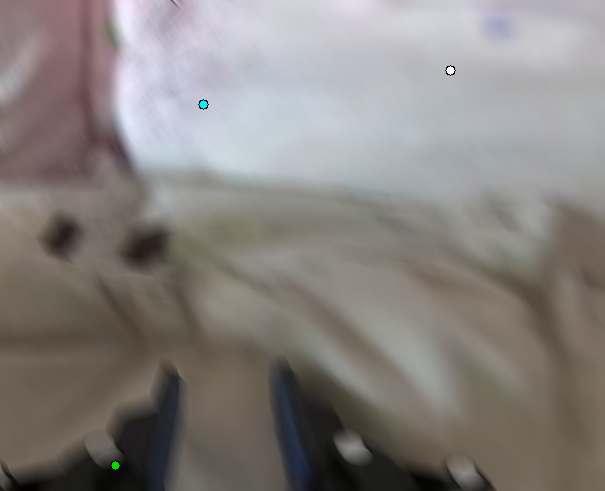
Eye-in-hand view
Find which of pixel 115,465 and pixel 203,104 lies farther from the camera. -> pixel 203,104
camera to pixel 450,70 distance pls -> 19.4 cm from the camera.
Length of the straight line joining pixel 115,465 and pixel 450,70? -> About 23.4 cm apart.
